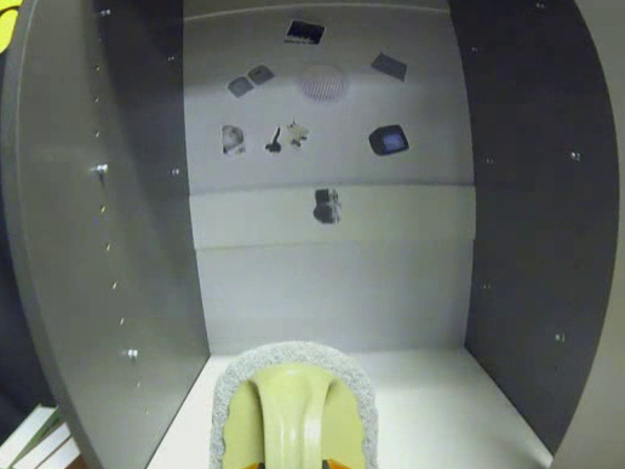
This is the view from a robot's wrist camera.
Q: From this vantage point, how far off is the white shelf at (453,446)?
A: about 26.6 centimeters
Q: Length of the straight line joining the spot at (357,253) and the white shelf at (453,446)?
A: about 27.0 centimeters
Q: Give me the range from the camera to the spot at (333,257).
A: about 46.8 centimeters
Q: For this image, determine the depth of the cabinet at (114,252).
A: about 26.8 centimeters
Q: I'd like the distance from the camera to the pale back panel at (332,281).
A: about 47.2 centimeters
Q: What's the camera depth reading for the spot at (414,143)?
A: about 45.0 centimeters
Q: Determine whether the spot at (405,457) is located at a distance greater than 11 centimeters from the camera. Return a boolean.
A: true
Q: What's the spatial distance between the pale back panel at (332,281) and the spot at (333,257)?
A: about 3.4 centimeters
